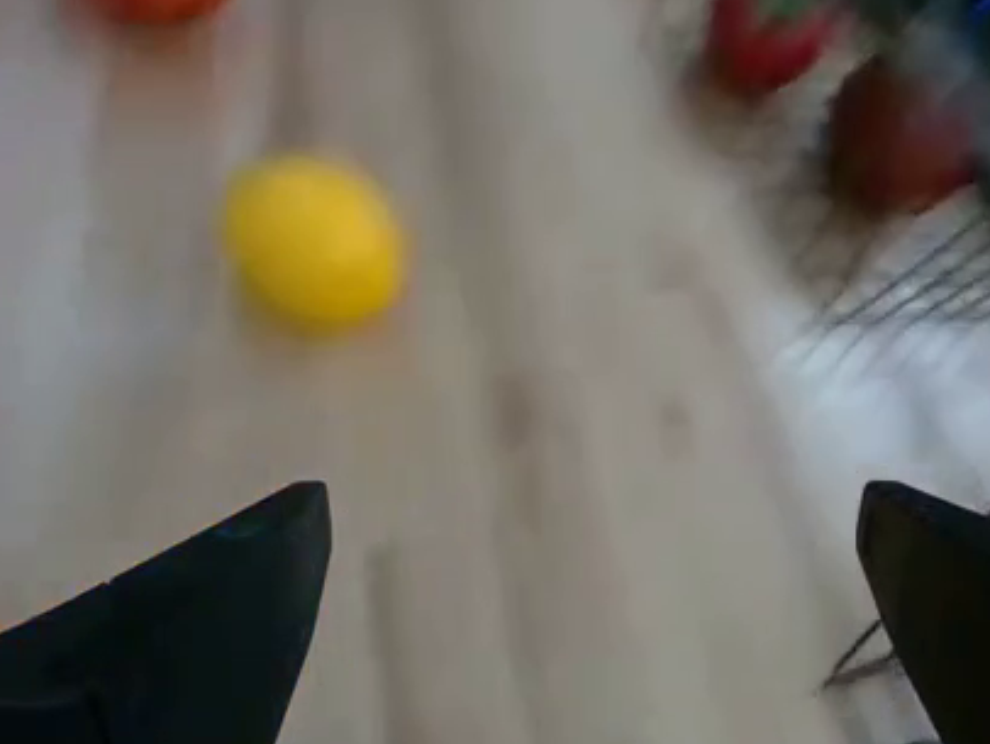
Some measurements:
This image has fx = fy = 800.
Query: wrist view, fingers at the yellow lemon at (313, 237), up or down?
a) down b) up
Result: b
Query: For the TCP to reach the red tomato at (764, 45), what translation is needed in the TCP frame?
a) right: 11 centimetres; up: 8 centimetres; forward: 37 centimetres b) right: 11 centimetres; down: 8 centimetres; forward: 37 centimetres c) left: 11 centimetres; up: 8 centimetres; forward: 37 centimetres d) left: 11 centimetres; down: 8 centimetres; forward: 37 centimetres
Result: a
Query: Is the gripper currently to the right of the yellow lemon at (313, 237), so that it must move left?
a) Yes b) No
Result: a
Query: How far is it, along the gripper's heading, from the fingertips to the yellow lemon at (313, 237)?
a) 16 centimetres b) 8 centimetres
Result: a
